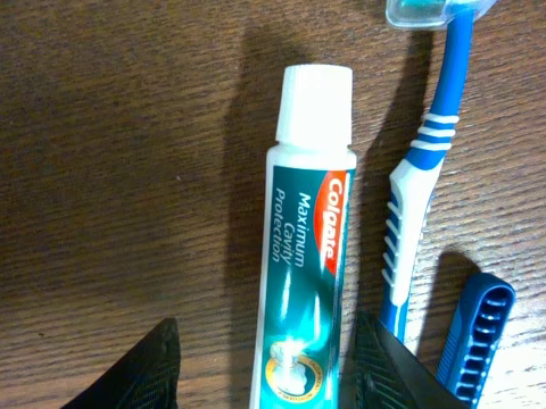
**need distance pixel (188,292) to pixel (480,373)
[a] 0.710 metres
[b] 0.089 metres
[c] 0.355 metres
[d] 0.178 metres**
b

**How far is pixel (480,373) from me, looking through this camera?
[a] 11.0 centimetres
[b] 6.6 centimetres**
a

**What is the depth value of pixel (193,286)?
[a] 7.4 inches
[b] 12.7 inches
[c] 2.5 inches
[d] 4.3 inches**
d

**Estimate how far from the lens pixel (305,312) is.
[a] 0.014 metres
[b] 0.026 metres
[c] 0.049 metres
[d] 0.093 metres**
d

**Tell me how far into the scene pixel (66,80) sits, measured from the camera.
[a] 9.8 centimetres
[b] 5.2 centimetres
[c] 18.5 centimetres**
a

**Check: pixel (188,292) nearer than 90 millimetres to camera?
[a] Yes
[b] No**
b

